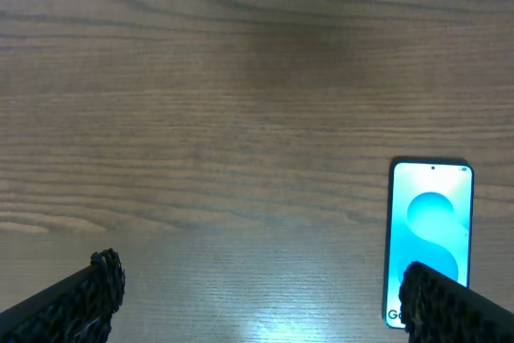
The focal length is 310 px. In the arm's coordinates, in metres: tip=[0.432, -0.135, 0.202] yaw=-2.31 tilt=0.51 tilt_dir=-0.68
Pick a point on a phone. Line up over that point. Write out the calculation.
Phone: at (428, 230)
Spot straight below the gripper: (266, 217)
Gap right in the picture ≈ 0.153 m
Gap up in the picture ≈ -0.008 m
Picture right, in the arm's axes = (cos(yaw), sin(yaw)) = (cos(-2.31), sin(-2.31)) = (-0.674, -0.739)
Picture up, in the arm's axes = (-sin(yaw), cos(yaw)) = (0.739, -0.674)
Move = gap right · picture right + gap up · picture up = 0.153 · (-0.674, -0.739) + (-0.008) · (0.739, -0.674) = (-0.109, -0.108) m
Goal = tip + move = (0.432, -0.135) + (-0.109, -0.108) = (0.323, -0.243) m
Length of the move = √((-0.109)² + (-0.108)²) = 0.153 m
Lined up before moving (within 0.02 m)? 0.153 ≥ 0.02, so no
